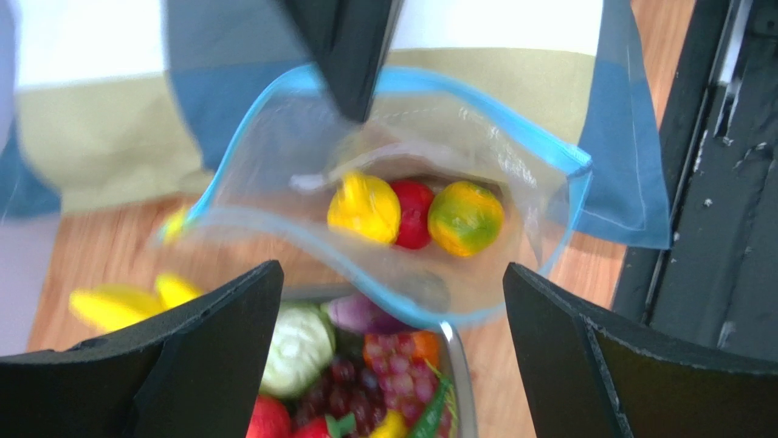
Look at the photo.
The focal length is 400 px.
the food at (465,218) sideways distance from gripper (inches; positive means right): 2.3
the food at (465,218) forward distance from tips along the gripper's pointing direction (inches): 5.1
